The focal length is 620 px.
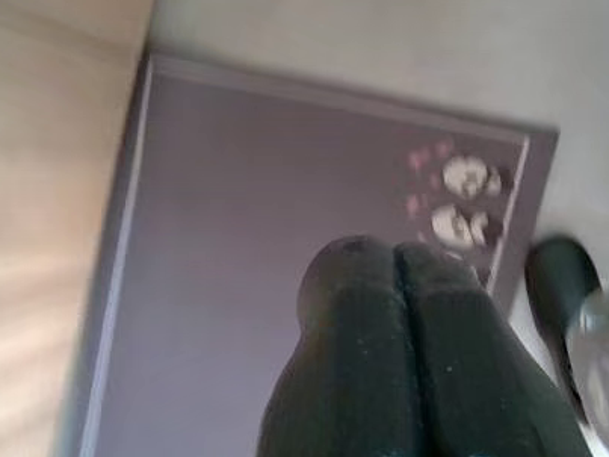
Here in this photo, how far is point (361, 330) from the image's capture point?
6.5 cm

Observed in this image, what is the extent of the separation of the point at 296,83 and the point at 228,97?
0.244ft

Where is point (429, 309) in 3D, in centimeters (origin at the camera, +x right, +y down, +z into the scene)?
(1.4, 0.9, 6.9)

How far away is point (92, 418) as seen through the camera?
72.7 cm

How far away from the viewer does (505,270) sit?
0.595m

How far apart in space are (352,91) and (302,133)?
0.219ft

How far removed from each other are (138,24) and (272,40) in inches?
5.54

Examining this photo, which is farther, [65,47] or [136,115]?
[136,115]

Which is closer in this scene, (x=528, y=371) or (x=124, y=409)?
(x=528, y=371)

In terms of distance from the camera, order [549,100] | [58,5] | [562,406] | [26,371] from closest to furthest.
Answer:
[562,406] → [58,5] → [549,100] → [26,371]

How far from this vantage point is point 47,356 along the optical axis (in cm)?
68.0

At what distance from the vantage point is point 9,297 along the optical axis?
1.877 feet

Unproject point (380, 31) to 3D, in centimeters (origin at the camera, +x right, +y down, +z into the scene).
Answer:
(7.7, -19.9, 61.3)

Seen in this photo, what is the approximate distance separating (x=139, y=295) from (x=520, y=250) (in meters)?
0.411

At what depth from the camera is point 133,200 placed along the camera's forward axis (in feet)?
2.242

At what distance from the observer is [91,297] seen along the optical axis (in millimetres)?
708

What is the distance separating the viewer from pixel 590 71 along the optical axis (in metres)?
0.570
